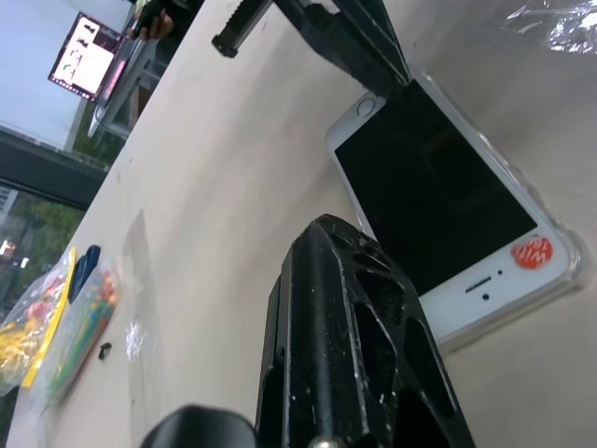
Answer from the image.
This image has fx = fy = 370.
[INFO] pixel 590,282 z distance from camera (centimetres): 9
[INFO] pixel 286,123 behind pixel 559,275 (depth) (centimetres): 14
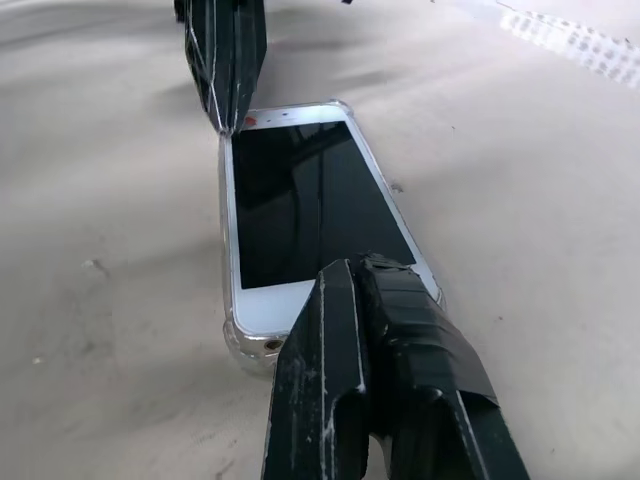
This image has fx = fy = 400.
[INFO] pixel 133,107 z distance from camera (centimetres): 17
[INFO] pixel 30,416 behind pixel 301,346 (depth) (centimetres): 3
